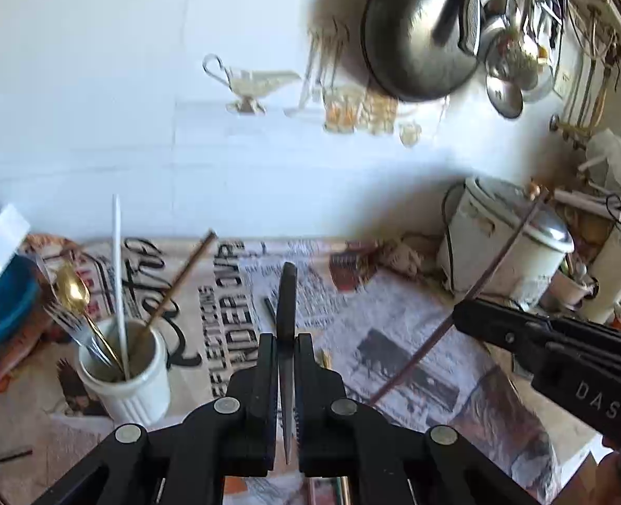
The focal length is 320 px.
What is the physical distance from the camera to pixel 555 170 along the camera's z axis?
735 mm

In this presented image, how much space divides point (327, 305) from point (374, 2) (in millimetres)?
445

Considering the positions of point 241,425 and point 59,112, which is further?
point 59,112

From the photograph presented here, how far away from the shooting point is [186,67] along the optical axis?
0.34m

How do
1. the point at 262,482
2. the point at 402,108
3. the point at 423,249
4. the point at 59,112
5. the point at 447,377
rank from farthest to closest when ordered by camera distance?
the point at 423,249, the point at 402,108, the point at 447,377, the point at 59,112, the point at 262,482

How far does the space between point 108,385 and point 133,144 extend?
0.31 meters

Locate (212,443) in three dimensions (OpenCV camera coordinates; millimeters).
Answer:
(-22, 44, 62)

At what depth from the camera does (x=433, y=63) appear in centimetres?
37.1

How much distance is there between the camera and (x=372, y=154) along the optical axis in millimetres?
511

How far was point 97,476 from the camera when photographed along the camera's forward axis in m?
0.05

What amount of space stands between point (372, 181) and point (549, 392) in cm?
48.2

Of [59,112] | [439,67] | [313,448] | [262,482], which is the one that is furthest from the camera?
[439,67]

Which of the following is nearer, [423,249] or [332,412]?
[332,412]

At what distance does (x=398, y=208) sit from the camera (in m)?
0.60

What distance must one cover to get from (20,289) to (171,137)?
30.0 centimetres

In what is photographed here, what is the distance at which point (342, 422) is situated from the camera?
72 millimetres

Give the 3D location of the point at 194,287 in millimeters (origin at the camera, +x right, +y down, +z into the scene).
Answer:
(-176, 52, 463)

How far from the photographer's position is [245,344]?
402 mm

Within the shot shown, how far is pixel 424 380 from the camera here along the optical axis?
410 mm

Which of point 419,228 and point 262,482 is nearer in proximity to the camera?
point 262,482

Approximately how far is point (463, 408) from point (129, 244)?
533mm

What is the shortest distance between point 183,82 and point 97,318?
33.8cm

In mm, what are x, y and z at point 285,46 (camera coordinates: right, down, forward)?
(-28, -274, 361)
